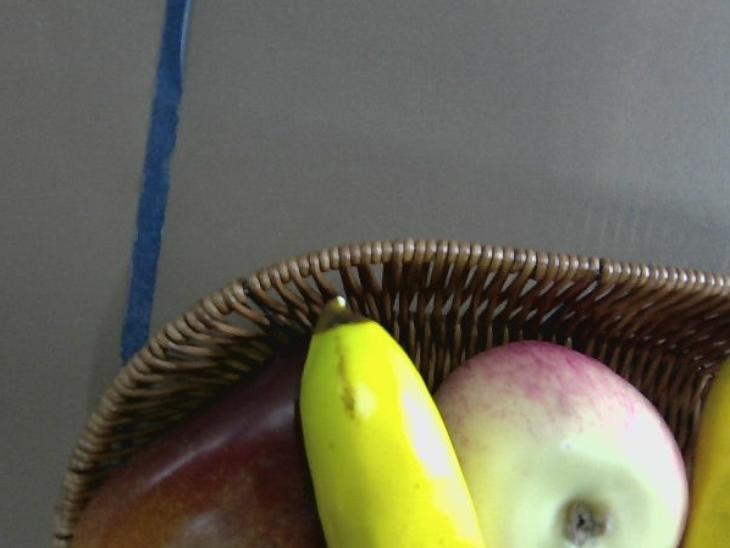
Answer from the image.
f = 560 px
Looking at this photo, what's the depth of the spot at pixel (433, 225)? approx. 21.3 centimeters
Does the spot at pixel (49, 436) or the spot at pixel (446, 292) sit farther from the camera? the spot at pixel (49, 436)
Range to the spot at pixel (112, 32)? approx. 19.5 centimeters
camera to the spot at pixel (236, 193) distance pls approx. 20.8 centimeters
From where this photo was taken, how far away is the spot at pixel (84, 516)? approx. 16.9 centimeters
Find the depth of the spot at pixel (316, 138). approx. 20.5 centimeters
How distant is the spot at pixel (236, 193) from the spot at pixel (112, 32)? approx. 6.9 centimeters
